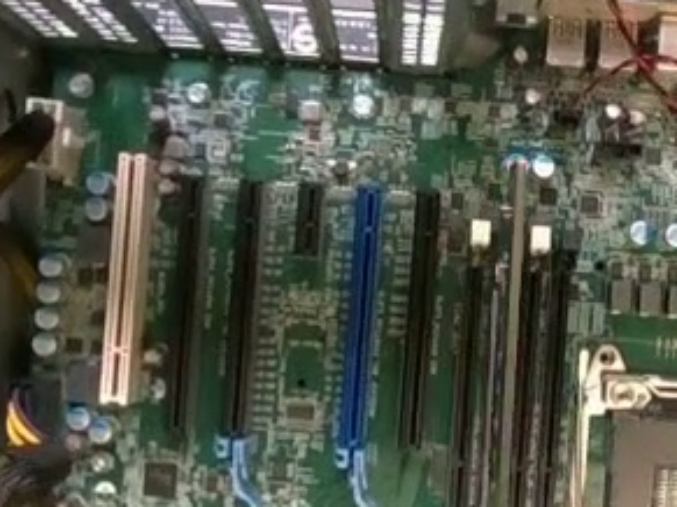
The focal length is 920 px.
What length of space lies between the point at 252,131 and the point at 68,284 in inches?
3.32

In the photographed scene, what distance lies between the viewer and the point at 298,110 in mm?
332

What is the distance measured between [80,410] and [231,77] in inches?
5.04

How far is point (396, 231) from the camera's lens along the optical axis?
326 millimetres

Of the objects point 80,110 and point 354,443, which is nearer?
point 354,443

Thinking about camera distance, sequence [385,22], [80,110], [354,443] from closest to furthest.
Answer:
1. [385,22]
2. [354,443]
3. [80,110]

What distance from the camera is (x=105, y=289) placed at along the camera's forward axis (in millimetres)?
329

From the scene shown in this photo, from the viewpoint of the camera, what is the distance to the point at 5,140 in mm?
269

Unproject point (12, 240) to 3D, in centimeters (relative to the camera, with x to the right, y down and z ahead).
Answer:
(-10.9, -0.4, 31.9)

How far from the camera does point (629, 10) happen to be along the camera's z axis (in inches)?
11.74

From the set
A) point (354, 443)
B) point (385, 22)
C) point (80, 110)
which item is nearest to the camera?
point (385, 22)

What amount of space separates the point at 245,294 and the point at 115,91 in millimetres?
87

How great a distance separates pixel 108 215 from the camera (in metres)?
0.327

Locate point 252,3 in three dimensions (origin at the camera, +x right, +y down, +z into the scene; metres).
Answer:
(-0.025, -0.073, 0.275)

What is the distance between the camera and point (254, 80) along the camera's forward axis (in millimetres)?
334

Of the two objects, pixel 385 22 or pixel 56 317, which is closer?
pixel 385 22

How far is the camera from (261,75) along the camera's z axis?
0.334 m

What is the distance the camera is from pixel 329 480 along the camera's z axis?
12.66 inches

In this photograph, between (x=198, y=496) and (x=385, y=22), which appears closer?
(x=385, y=22)

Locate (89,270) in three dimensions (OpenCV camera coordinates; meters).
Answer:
(-0.087, 0.007, 0.330)

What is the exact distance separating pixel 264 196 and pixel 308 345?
2.14 inches

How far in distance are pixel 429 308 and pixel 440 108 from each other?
73 mm

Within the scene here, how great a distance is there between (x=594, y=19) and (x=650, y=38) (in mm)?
20
